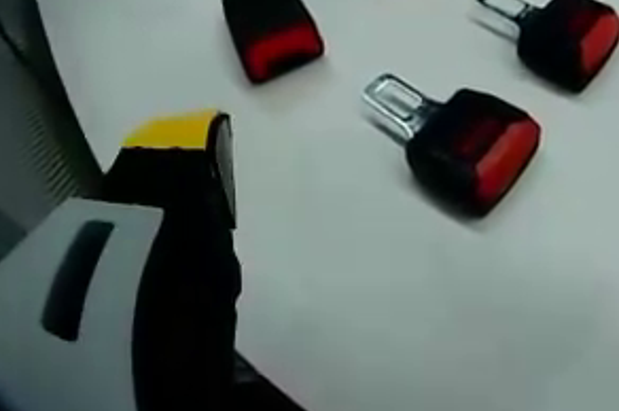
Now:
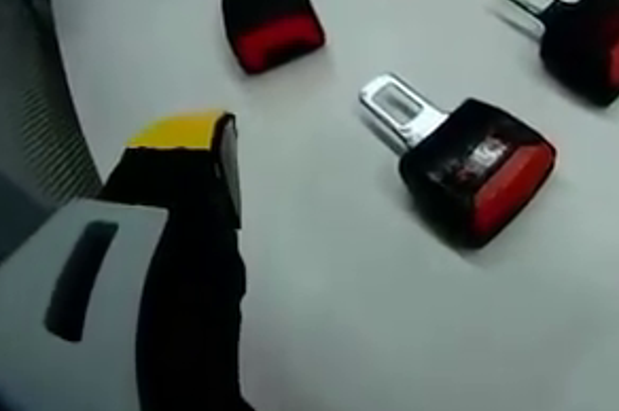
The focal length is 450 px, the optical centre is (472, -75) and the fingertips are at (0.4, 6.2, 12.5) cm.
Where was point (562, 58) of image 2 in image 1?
[537, 54]
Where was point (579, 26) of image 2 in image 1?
[550, 26]
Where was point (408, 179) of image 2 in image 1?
[412, 160]
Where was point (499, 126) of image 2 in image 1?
[492, 108]
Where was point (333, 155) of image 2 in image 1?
[339, 148]
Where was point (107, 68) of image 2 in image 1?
[106, 81]
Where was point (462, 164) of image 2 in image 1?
[463, 140]
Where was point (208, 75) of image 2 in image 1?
[214, 85]
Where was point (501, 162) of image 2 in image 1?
[497, 136]
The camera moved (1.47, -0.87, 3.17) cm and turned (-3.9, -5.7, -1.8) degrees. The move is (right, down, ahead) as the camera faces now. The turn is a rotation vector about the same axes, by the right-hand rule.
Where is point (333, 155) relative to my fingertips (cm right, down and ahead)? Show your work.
Same point in image 1: (339, 148)
Lens distortion: noticeable, but triangulation still works here
With the camera's turn undone = (339, 148) rotated by (3.9, 5.7, 1.8) degrees = (384, 103)
Shift in y = 103 - 155 = -52 px
Pixels from centre = 103 - (-75) = 178 px
Depth = (focal length · move down - pixels from centre · move ahead) / shift = (450 · (-0.87) - 178 · 3.17) / (-52) = (-391.5 - 564.26) / (-52) = -955.76 / (-52) = 18.4 cm
Right of the camera ≈ -6.5 cm
Down from the camera ≈ 10.8 cm
From the fingertips = (right, down, depth) - fingertips = (-6.5, 10.8, 18.4) - (0.4, 6.2, 12.5) = (-6.9, 4.6, 5.9) cm
If I closed now, would that point be between the fingertips? no
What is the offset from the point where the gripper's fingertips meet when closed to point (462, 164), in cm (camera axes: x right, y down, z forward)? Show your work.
Same point in image 1: (463, 140)
Lens distortion: too large to triangulate
Estimated depth ≈ 14.9 cm
Right of the camera ≈ -0.4 cm
Down from the camera ≈ 8.8 cm
From the fingertips = (right, down, depth) - fingertips = (-0.4, 8.8, 14.9) - (0.4, 6.2, 12.5) = (-0.8, 2.6, 2.4) cm
If I closed now, would that point be between the fingertips? no
